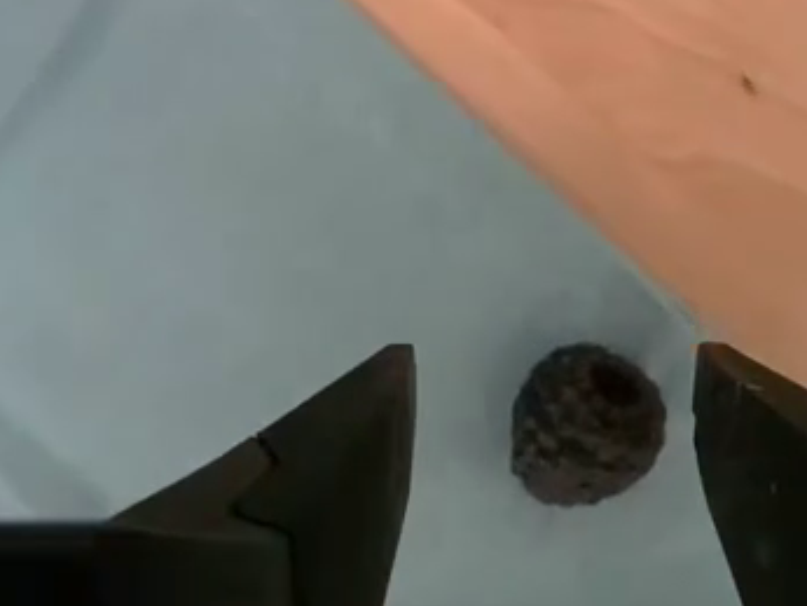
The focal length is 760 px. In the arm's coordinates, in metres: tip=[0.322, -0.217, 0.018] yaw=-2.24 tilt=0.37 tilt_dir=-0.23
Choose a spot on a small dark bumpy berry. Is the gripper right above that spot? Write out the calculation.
Small dark bumpy berry: at (588, 422)
Spot straight below the gripper: (564, 374)
Offset right in the image ≈ 0.004 m
Offset up in the image ≈ -0.007 m
Image right, in the arm's axes = (cos(yaw), sin(yaw)) = (cos(-2.24), sin(-2.24)) = (-0.620, -0.784)
Image up, in the arm's axes = (-sin(yaw), cos(yaw)) = (0.784, -0.620)
Move = offset right · image right + offset up · image up = 0.004 · (-0.620, -0.784) + (-0.007) · (0.784, -0.620) = (-0.008, 0.001) m
Goal = tip + move = (0.322, -0.217) + (-0.008, 0.001) = (0.314, -0.216) m
Length of the move = √((-0.008)² + 0.001²) = 0.008 m
Lined up (within 0.02 m)? 0.008 < 0.02, so yes
